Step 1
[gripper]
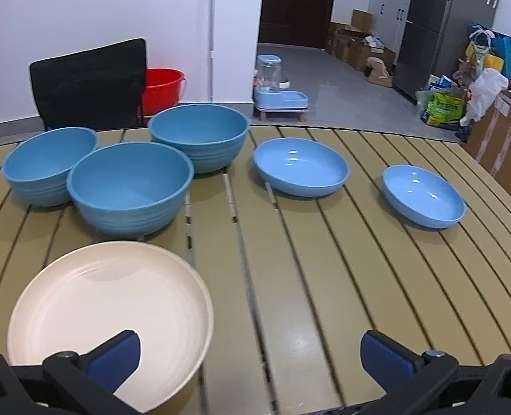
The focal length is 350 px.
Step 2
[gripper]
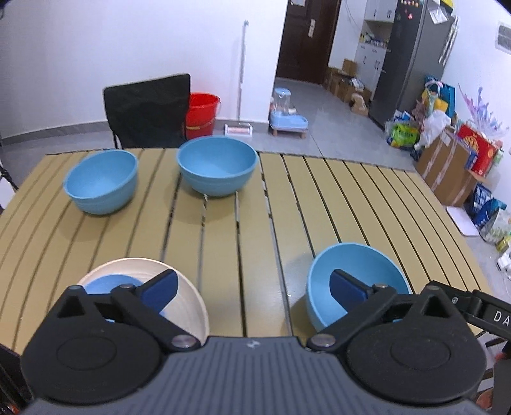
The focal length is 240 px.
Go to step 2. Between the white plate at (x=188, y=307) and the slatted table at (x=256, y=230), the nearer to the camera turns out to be the white plate.
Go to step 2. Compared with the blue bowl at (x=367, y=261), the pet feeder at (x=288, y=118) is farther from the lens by 139.3 cm.
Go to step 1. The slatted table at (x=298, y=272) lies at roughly 37.9 cm from the camera.
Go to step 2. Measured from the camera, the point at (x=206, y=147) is 46.8 cm away.
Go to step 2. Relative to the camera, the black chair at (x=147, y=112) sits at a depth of 81.3 cm.
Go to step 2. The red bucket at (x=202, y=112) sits 133.8 cm from the camera.
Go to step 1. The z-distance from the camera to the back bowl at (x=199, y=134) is 56.0 cm.
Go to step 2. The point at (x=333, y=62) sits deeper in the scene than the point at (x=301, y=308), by 290.8 cm.
